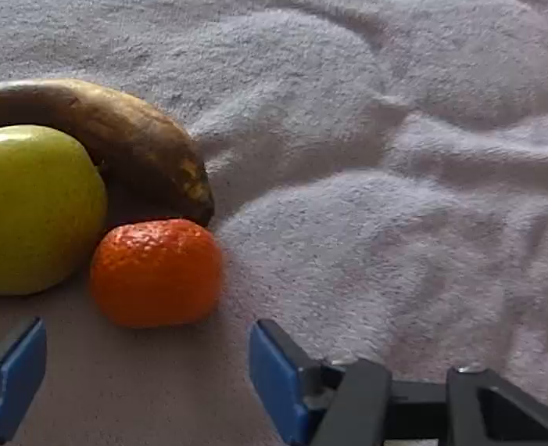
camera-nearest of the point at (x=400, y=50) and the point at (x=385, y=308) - the point at (x=385, y=308)
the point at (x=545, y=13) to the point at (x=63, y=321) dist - 32.2 cm
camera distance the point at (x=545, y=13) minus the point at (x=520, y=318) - 10.8 cm
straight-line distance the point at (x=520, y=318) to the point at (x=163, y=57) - 20.9 cm
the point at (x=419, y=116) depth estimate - 27.0 cm
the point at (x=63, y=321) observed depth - 20.7 cm
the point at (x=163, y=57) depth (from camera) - 28.8 cm
